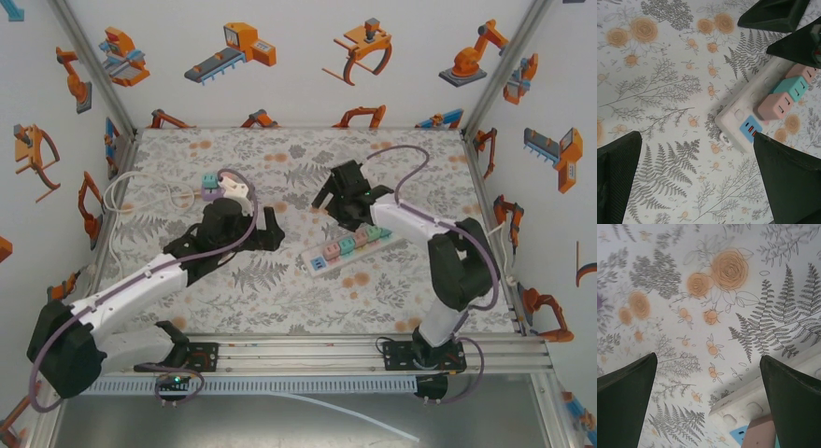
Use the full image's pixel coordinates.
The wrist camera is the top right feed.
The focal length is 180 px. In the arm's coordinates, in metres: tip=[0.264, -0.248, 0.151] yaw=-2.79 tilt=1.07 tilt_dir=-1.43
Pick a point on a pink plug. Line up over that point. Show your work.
Pink plug: at (775, 105)
Where the gripper would land: (664, 138)
Offset right in the image ≈ 0.142 m
Offset up in the image ≈ 0.046 m
Image right, in the arm's axes = (cos(yaw), sin(yaw)) = (cos(-2.79), sin(-2.79)) = (-0.939, -0.344)
Image up, in the arm's axes = (-sin(yaw), cos(yaw)) = (0.344, -0.939)
Move = offset right * image right + offset up * image up = 0.142 * (-0.939, -0.344) + 0.046 * (0.344, -0.939) = (-0.118, -0.092) m
Target = tip + move = (0.264, -0.248) + (-0.118, -0.092) = (0.146, -0.340) m
Distance to move = sqrt((-0.118)^2 + (-0.092)^2) = 0.150 m
Lined up already (within 0.02 m)? 0.150 >= 0.02, so no
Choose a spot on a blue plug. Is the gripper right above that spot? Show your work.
Blue plug: at (751, 130)
Where the gripper would land: (664, 138)
Offset right in the image ≈ 0.135 m
Offset up in the image ≈ 0.013 m
Image right, in the arm's axes = (cos(yaw), sin(yaw)) = (cos(-2.79), sin(-2.79)) = (-0.939, -0.344)
Image up, in the arm's axes = (-sin(yaw), cos(yaw)) = (0.344, -0.939)
Move = offset right * image right + offset up * image up = 0.135 * (-0.939, -0.344) + 0.013 * (0.344, -0.939) = (-0.122, -0.059) m
Target = tip + move = (0.264, -0.248) + (-0.122, -0.059) = (0.142, -0.307) m
Distance to move = sqrt((-0.122)^2 + (-0.059)^2) = 0.136 m
Lined up (within 0.02 m)? 0.136 >= 0.02, so no
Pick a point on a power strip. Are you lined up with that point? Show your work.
Power strip: at (732, 116)
Where the gripper would land: (664, 138)
Offset right in the image ≈ 0.101 m
Offset up in the image ≈ 0.034 m
Image right, in the arm's axes = (cos(yaw), sin(yaw)) = (cos(-2.79), sin(-2.79)) = (-0.939, -0.344)
Image up, in the arm's axes = (-sin(yaw), cos(yaw)) = (0.344, -0.939)
Move = offset right * image right + offset up * image up = 0.101 * (-0.939, -0.344) + 0.034 * (0.344, -0.939) = (-0.083, -0.067) m
Target = tip + move = (0.264, -0.248) + (-0.083, -0.067) = (0.181, -0.315) m
Distance to move = sqrt((-0.083)^2 + (-0.067)^2) = 0.107 m
Lined up (within 0.02 m)? 0.107 >= 0.02, so no
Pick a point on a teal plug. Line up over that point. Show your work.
Teal plug: at (793, 87)
Where the gripper would land: (664, 138)
Offset right in the image ≈ 0.176 m
Offset up in the image ≈ 0.075 m
Image right, in the arm's axes = (cos(yaw), sin(yaw)) = (cos(-2.79), sin(-2.79)) = (-0.939, -0.344)
Image up, in the arm's axes = (-sin(yaw), cos(yaw)) = (0.344, -0.939)
Move = offset right * image right + offset up * image up = 0.176 * (-0.939, -0.344) + 0.075 * (0.344, -0.939) = (-0.139, -0.131) m
Target = tip + move = (0.264, -0.248) + (-0.139, -0.131) = (0.125, -0.379) m
Distance to move = sqrt((-0.139)^2 + (-0.131)^2) = 0.191 m
Lined up already (within 0.02 m)? 0.191 >= 0.02, so no
